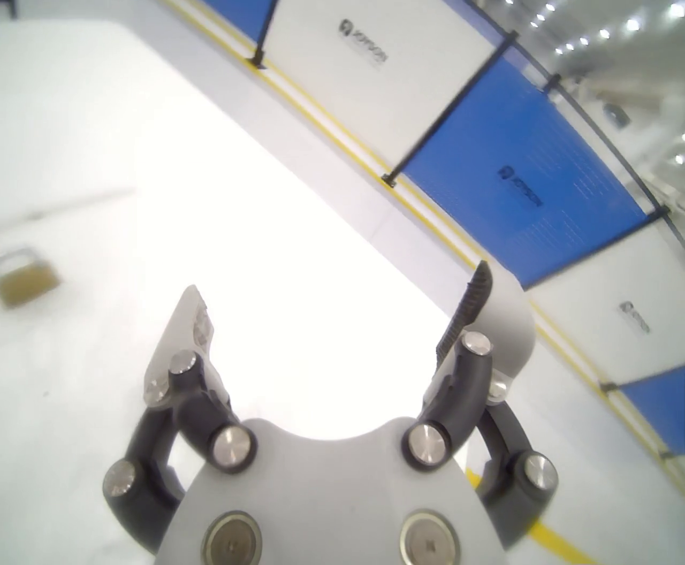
[request] Can you tell how far the spot at pixel (204, 29) is from the camera (meters)?
[reply] ~1.82m
[request] If you stretched a string from the spot at pixel (111, 368) straight to the spot at pixel (181, 107), how long would it be (meters)?
[reply] ~0.43m
[request] Find the depth of the spot at pixel (181, 107). Answer in meters.
[reply] ~0.43m
[request] Looking at this photo, would you say the spot at pixel (564, 417) is nearer to the camera than the spot at pixel (111, 368)? Write 1 for yes and 0 for no.
[reply] 0
[request] Which is the closer of the two, the spot at pixel (299, 362) or the spot at pixel (572, 191)?
[reply] The spot at pixel (299, 362)
[request] What depth does the camera see the spot at pixel (547, 410) at (meters)?
[reply] ~1.58m
[request] How distant is the spot at pixel (299, 362) from the spot at pixel (204, 29) (meters)?
[reply] ~2.66m
